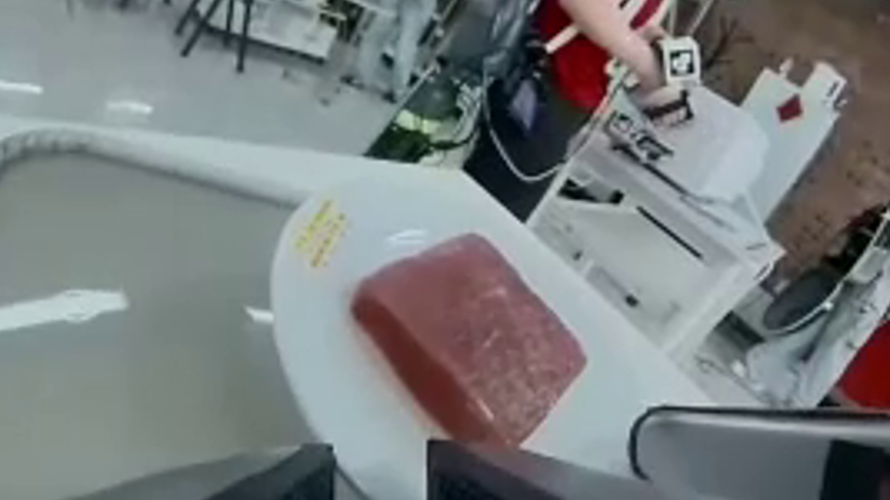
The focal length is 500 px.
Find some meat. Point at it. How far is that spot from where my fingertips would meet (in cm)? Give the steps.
Where the fingertips would meet: pixel (416, 422), depth: about 11.0 cm
Meat: pixel (465, 331), depth: about 12.3 cm
Ahead = object depth - fingertip depth = 12.3 - 11.0 = 1.3 cm
Right of the fingertips: about 1.3 cm
Down from the fingertips: about -1.8 cm
Distance = sqrt(ahead^2 + right^2 + down^2) = sqrt(1.3^2 + 1.3^2 + (-1.8)^2) = 2.6 cm
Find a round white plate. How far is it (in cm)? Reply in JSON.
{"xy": [361, 225], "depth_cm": 14.9}
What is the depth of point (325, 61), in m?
3.775
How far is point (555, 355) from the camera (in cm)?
14.1
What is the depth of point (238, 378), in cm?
19.3
